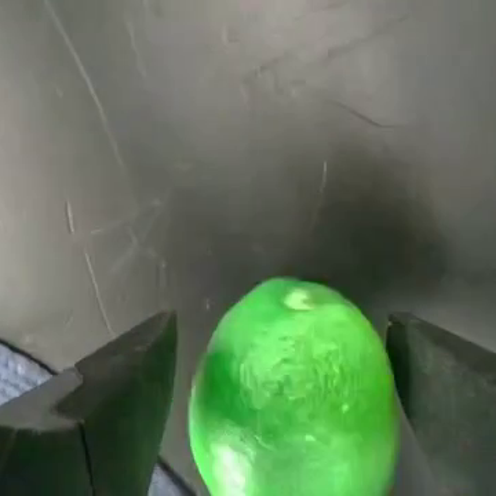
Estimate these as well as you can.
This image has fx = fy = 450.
the green lime at <296, 386> sideways distance from gripper (cm; positive means left):
-0.1
estimated depth of the green lime at <296, 386> (cm):
9.3
